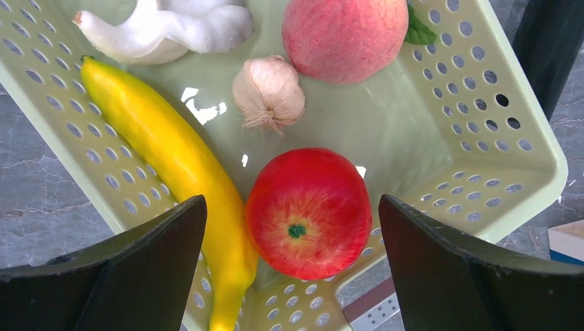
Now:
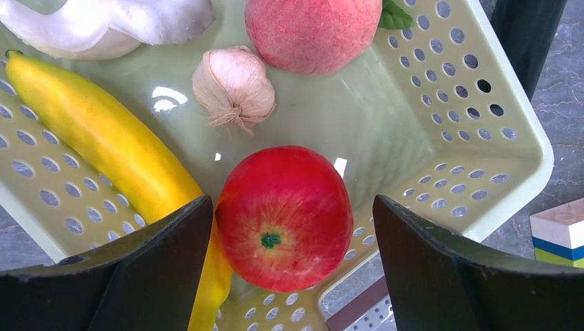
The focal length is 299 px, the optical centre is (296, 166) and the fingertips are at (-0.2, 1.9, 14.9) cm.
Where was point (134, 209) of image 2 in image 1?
[174, 197]
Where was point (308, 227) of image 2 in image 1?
[331, 221]
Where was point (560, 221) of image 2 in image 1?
[579, 235]
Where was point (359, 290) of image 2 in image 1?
[374, 284]
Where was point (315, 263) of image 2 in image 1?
[336, 254]
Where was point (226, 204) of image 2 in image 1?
[258, 197]
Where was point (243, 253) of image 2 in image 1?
[271, 241]
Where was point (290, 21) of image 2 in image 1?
[323, 36]
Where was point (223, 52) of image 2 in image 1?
[262, 61]
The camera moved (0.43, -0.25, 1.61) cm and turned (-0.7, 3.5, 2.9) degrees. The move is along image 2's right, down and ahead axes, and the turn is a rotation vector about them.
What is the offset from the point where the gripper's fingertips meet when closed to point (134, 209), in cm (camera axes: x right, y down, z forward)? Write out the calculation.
Same point in image 1: (174, 197)
Lens distortion: small
Corrected for the turn = (174, 197) rotated by (0.7, -3.5, -2.9) degrees = (154, 201)
Disparity in x = 154 - 134 = 20 px
Pixels from centre = 154 - 296 = -142 px
Depth = (focal length * move right - pixels from centre * move ahead) / disparity = (299 * 0.43 - (-142) * 1.61) / 20 = (128.57 - (-228.62)) / 20 = 357.19 / 20 = 17.9 cm
Right of the camera = (x - centre x) * depth / focal length = (134 - 296) * 17.9 / 299 = -9.7 cm
Down from the camera = (y - centre y) * depth / focal length = (209 - 166) * 17.9 / 299 = 2.6 cm
From the fingertips = (right, down, depth) - fingertips = (-9.7, 2.6, 17.9) - (-0.2, 1.9, 14.9) = (-9.5, 0.7, 3.0) cm
If I closed now, would that point be between the fingertips? no
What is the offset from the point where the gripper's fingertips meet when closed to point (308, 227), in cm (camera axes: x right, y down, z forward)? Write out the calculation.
Same point in image 1: (331, 221)
Lens distortion: small
Corrected for the turn = (331, 221) rotated by (0.7, -3.5, -2.9) degrees = (315, 216)
Disparity in y = 216 - 227 = -11 px
Pixels from centre = 216 - 166 = 50 px
Depth = (focal length * move down - pixels from centre * move ahead) / disparity = (299 * (-0.25) - 50 * 1.61) / (-11) = (-74.75 - 80.5) / (-11) = -155.25 / (-11) = 14.1 cm
Right of the camera = (x - centre x) * depth / focal length = (308 - 296) * 14.1 / 299 = 0.6 cm
Down from the camera = (y - centre y) * depth / focal length = (227 - 166) * 14.1 / 299 = 2.9 cm
From the fingertips = (right, down, depth) - fingertips = (0.6, 2.9, 14.1) - (-0.2, 1.9, 14.9) = (0.8, 1.0, -0.8) cm
If I closed now, would that point be between the fingertips? yes
